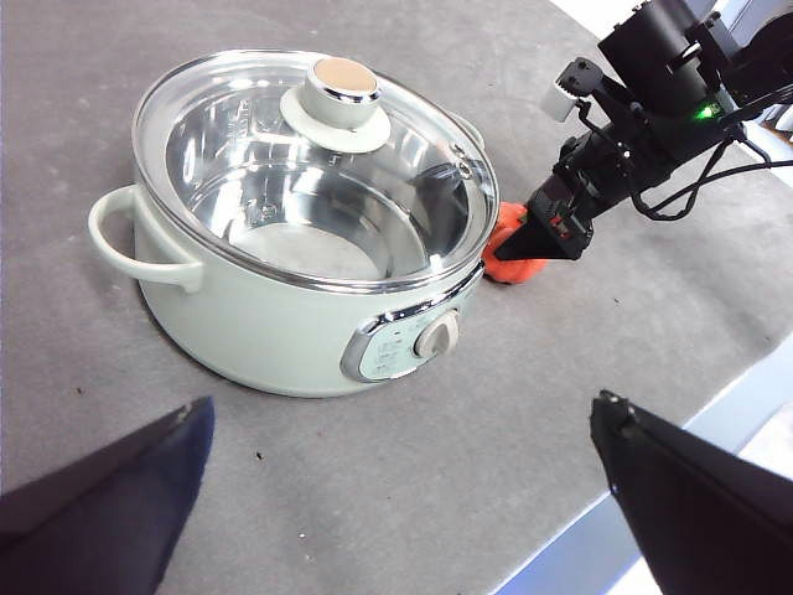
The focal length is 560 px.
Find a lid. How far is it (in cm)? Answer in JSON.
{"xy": [359, 203], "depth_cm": 49.5}
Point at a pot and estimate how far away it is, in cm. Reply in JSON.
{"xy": [312, 207], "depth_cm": 50.3}
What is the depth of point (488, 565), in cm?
37.1
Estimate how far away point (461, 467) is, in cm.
41.1
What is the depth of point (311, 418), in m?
0.403
